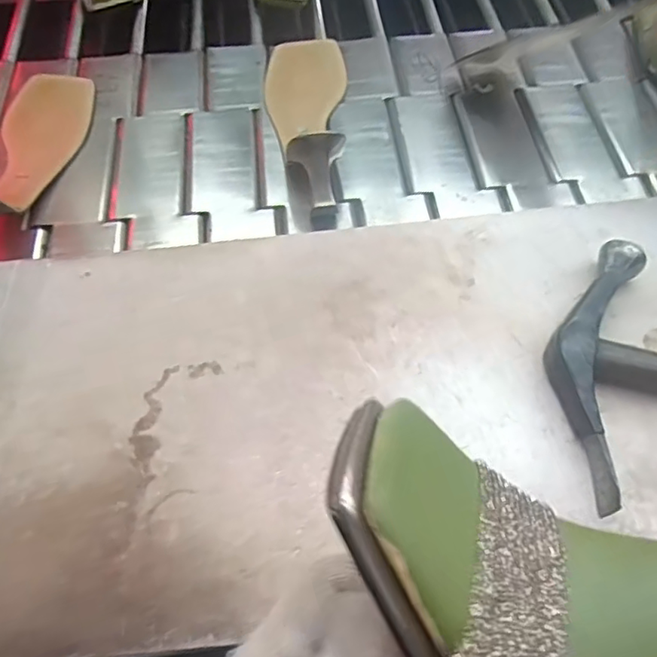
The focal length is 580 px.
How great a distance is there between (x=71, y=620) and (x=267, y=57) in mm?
521

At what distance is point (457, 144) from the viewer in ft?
1.75

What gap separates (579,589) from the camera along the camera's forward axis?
0.18 meters

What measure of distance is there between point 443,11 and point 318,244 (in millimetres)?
834

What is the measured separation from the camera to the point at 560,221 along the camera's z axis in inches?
16.32

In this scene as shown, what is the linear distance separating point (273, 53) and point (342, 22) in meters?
0.46

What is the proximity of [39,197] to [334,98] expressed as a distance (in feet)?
0.92

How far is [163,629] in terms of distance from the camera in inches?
11.23

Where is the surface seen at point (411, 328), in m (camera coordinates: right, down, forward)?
(0.053, 0.000, 0.369)

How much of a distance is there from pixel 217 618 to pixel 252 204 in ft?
1.06

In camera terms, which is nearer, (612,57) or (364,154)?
(364,154)

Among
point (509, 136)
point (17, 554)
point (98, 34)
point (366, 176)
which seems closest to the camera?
point (17, 554)

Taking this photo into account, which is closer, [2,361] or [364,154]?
[2,361]

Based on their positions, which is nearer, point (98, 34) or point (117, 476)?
point (117, 476)

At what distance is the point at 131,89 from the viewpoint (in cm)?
57.0

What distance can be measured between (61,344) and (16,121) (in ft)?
0.94

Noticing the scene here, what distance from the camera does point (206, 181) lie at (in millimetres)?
507

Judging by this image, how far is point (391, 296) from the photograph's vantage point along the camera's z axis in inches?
15.04

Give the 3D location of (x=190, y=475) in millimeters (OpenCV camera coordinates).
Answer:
(-76, 82, 325)

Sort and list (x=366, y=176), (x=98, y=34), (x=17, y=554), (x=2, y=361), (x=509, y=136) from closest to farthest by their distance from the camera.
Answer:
(x=17, y=554) → (x=2, y=361) → (x=366, y=176) → (x=509, y=136) → (x=98, y=34)

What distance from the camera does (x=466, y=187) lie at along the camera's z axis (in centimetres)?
50.6

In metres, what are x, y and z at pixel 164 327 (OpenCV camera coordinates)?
(-0.103, -0.001, 0.367)

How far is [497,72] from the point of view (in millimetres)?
582
